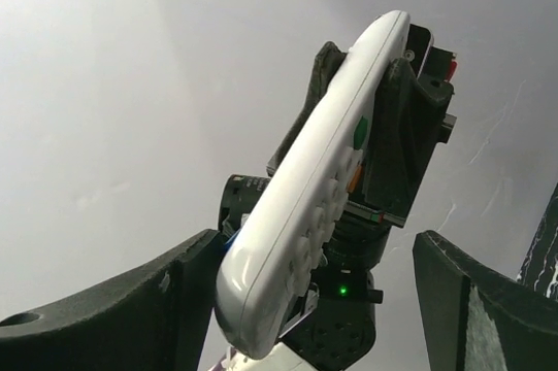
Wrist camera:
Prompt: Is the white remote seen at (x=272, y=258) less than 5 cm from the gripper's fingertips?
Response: Yes.

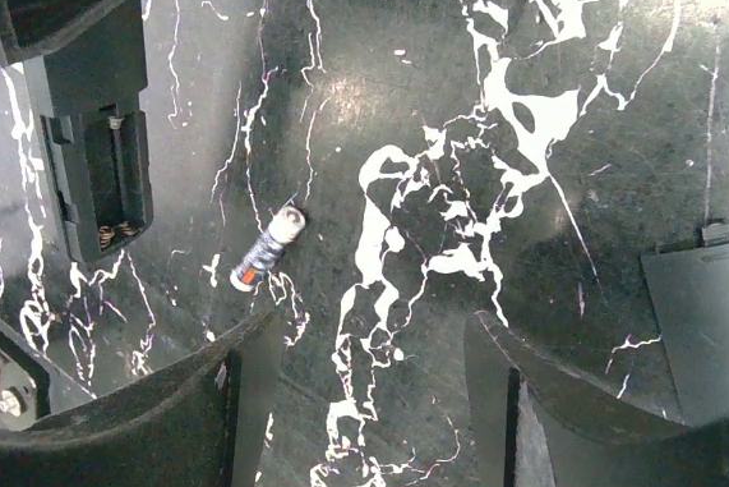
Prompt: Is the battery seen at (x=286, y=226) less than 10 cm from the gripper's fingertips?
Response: Yes.

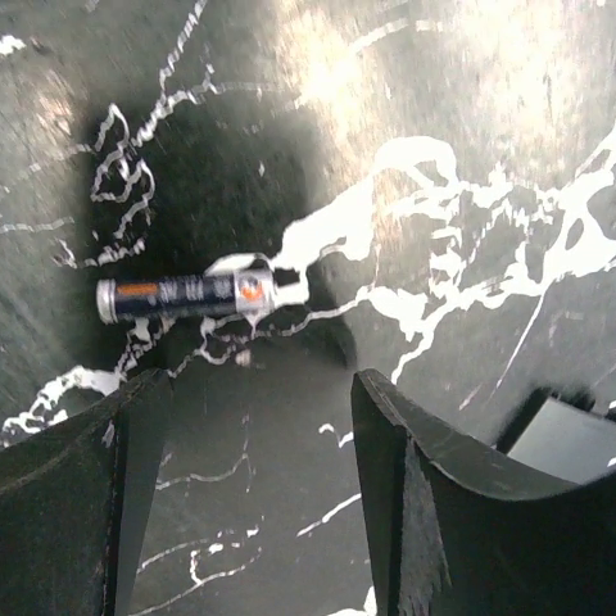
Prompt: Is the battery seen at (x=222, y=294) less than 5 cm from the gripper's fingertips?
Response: Yes.

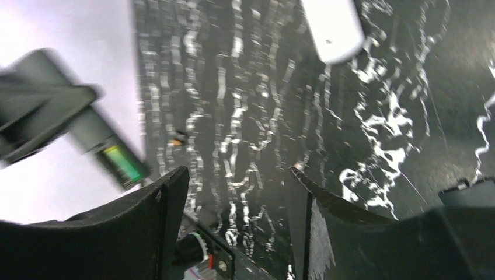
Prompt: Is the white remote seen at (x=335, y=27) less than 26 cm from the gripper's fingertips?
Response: Yes.

